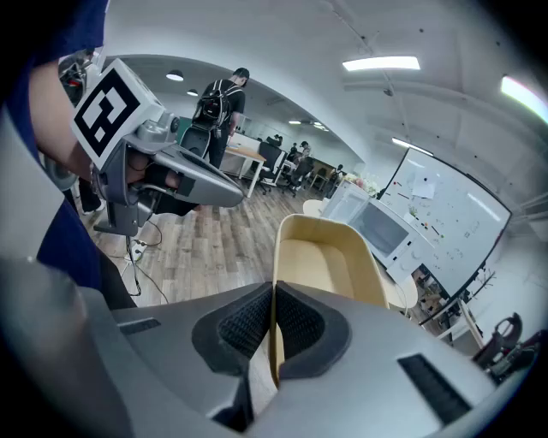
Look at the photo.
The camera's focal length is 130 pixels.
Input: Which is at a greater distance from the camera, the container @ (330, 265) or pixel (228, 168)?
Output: Pixel (228, 168)
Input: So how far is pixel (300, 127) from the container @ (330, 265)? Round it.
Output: Around 535 cm
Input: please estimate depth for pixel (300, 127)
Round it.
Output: Around 415 cm
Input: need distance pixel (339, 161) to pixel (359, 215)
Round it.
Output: Around 478 cm
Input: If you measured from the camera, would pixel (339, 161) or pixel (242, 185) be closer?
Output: Pixel (242, 185)
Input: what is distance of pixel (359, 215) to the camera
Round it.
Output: Around 70 cm
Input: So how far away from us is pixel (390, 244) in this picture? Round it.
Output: Around 53 cm
